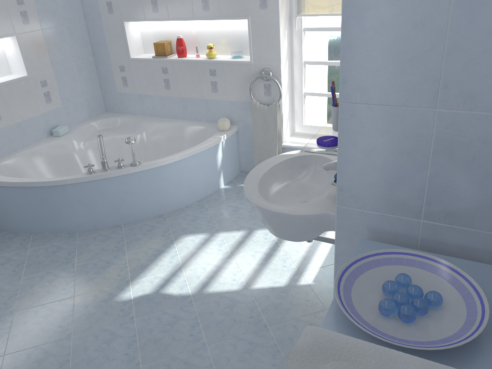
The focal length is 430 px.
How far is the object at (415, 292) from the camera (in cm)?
104.2
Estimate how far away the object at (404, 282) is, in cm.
107.8
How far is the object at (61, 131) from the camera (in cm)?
387.8
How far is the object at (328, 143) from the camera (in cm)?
150.4
